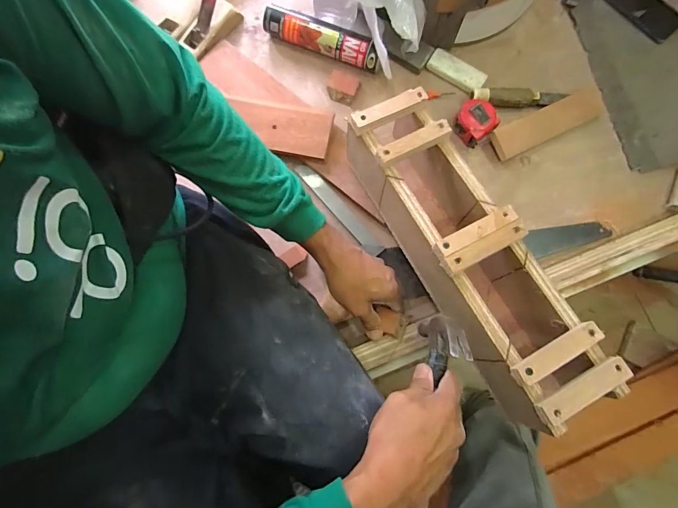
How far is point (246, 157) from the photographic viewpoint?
0.379m

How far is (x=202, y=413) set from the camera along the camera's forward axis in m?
0.405

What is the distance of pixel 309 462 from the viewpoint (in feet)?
1.283

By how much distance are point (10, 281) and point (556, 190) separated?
689 millimetres

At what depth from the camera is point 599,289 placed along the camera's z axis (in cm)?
95.2

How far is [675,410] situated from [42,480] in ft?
3.688

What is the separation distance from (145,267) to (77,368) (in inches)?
4.07

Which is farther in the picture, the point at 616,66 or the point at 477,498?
the point at 616,66

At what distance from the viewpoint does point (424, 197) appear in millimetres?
558

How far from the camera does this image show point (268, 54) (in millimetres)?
647

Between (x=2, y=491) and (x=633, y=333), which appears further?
(x=633, y=333)

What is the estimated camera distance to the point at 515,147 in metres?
0.598

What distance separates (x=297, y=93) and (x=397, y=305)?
0.410 metres

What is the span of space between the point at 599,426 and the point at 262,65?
104.3 centimetres

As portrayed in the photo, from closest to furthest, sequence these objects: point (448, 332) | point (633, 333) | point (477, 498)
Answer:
point (448, 332), point (477, 498), point (633, 333)

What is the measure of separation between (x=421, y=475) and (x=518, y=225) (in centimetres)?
28.7

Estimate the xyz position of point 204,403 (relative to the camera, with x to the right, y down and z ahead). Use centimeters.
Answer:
(-15.2, 17.0, 40.7)

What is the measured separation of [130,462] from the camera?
0.369m

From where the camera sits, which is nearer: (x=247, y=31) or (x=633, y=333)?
(x=247, y=31)

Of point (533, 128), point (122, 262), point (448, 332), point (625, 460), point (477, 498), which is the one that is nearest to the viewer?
point (122, 262)

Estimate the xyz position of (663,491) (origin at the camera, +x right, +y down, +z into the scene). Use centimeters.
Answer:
(73.0, 53.4, 80.9)

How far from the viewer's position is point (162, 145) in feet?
1.166

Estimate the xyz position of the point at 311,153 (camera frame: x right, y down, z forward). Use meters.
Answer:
(-0.044, -0.162, 0.581)
